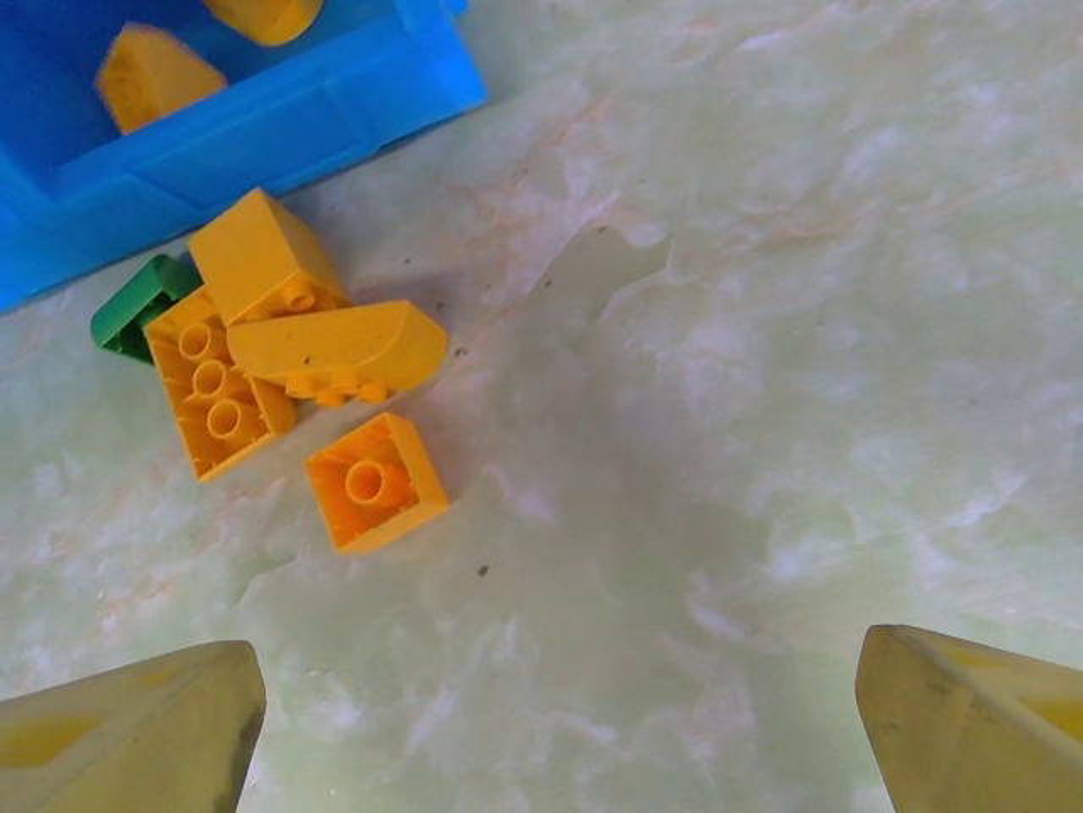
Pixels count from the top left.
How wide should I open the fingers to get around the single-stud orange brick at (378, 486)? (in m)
~0.035 m
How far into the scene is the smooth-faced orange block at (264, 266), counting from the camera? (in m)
~0.212 m
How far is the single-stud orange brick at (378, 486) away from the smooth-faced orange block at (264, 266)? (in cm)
~8.1 cm
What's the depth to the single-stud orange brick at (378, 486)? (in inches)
~8.0 in
